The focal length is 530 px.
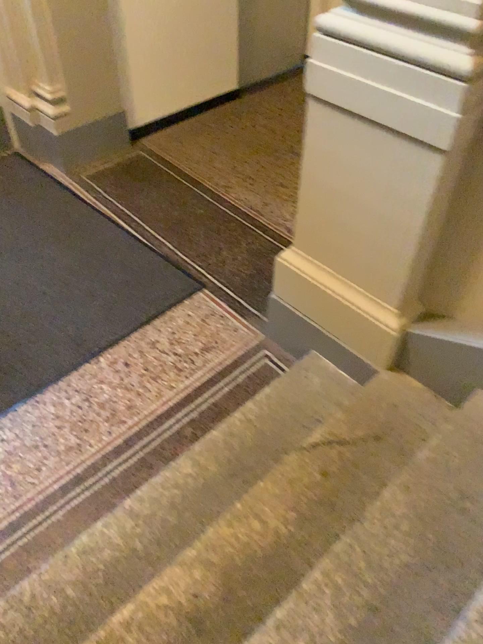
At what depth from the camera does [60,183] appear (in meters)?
3.55

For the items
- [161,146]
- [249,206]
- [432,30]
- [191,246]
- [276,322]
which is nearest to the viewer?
[432,30]

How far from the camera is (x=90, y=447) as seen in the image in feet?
7.07

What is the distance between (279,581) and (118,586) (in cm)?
50

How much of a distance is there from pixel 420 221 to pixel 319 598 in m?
1.12

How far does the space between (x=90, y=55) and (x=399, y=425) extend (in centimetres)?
291

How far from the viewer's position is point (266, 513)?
1689mm

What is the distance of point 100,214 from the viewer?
3.30m

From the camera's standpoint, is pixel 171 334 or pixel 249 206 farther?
pixel 249 206

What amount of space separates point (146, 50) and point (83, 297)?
75.9 inches

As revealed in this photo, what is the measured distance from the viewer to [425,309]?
197cm

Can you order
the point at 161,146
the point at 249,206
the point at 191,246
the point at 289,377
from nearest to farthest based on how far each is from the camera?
the point at 289,377
the point at 191,246
the point at 249,206
the point at 161,146

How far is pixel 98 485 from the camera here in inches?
80.1

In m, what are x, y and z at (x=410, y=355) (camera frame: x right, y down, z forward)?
(0.64, 0.15, 2.01)

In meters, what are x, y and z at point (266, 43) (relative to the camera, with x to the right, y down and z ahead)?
(0.22, -2.33, 4.57)

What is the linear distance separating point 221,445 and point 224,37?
340cm

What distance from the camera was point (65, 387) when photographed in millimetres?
2369

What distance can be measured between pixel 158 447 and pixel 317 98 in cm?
143

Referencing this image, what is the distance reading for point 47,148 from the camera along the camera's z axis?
11.8 feet

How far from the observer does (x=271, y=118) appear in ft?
14.0

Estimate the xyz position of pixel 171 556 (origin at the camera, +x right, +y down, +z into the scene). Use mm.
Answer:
(-222, 769, 1707)

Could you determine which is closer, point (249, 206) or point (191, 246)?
point (191, 246)

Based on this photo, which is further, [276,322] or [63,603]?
[276,322]
